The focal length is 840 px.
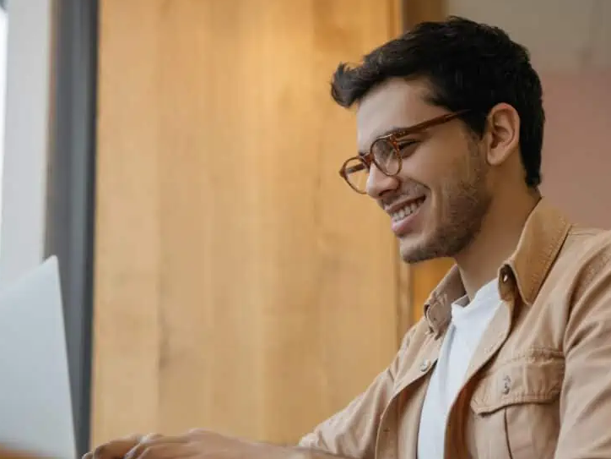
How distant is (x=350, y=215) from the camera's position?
180 cm

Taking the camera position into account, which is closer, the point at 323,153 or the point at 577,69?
the point at 323,153

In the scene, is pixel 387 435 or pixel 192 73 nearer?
pixel 387 435

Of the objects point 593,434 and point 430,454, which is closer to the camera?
point 593,434

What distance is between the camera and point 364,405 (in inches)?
49.5

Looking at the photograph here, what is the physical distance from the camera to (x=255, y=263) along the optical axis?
71.7 inches

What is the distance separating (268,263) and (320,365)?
9.8 inches

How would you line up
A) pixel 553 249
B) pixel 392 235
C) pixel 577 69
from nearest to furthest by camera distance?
pixel 553 249, pixel 392 235, pixel 577 69

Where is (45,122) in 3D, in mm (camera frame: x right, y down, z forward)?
(-574, -237, 1862)

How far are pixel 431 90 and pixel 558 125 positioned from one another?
1.46 metres

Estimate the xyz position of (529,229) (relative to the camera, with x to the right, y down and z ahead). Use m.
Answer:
(0.29, 0.00, 1.06)

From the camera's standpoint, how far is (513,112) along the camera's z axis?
4.07 ft

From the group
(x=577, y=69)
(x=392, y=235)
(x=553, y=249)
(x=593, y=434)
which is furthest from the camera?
(x=577, y=69)

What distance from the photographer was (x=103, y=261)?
1.85 m

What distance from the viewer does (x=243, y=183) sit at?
73.3 inches

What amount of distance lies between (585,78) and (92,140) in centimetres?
150

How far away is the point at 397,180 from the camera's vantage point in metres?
1.22

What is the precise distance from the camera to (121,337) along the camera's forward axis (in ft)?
5.93

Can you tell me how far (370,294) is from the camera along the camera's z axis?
175 centimetres

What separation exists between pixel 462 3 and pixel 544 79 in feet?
1.21

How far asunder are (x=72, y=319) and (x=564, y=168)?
151 cm

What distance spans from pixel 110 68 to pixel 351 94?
830mm

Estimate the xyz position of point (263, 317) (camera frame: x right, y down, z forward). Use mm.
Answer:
(-90, 189, 1794)
